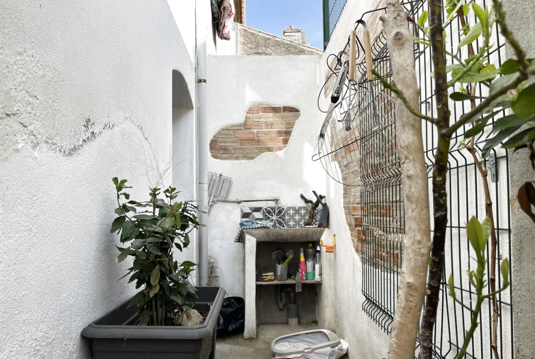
The true length of the cleaning spray bottle at pixel 310,262, not its pixel size, is 1 foot.
The range from the camera to the wooden driftwood piece is 16 feet.
